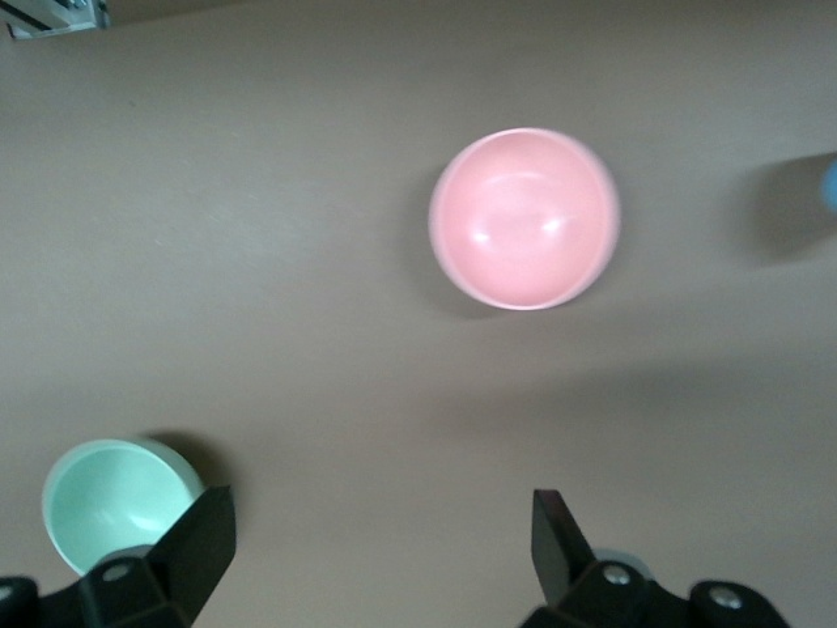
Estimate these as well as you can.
Q: Any idea how wide the green bowl seen at (114,493) is?
A: The green bowl seen at (114,493): about 5.0 inches.
Q: depth from camera for the green bowl seen at (114,493)
A: That's 18.3 inches.
